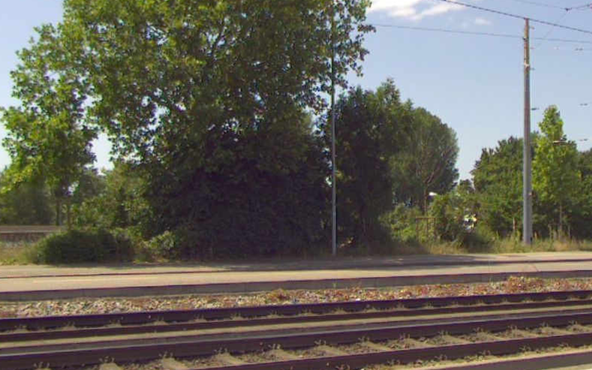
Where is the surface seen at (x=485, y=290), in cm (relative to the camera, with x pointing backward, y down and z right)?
(-1493, 207, 384)

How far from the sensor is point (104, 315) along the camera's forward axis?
10.9 m

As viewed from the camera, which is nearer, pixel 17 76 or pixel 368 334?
pixel 368 334

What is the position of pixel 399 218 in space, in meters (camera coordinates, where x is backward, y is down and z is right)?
(-40.82, 1.78, 5.75)

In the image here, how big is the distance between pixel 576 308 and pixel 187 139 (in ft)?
68.9

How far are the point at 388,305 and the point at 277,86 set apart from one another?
16201 millimetres

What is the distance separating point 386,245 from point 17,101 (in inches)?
645

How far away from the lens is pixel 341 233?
32.8m

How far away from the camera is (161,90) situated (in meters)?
26.8

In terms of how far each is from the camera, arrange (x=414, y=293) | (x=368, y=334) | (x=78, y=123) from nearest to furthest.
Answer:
(x=368, y=334) → (x=414, y=293) → (x=78, y=123)

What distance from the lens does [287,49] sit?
27.3 metres

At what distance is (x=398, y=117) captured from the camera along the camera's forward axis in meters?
33.1

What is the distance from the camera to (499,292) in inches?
592

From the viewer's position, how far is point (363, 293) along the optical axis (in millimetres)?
14433

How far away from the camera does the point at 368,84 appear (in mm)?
33876

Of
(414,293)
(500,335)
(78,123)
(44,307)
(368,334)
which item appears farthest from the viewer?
(78,123)

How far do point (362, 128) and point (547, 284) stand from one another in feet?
55.3

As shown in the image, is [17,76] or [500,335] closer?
[500,335]

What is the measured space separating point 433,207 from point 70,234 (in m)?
18.7

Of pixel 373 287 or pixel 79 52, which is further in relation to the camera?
pixel 79 52

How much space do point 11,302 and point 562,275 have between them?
12465mm

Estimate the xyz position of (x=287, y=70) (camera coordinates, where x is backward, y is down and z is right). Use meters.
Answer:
(-27.54, -4.07, -0.31)

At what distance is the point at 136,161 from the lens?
2988 centimetres
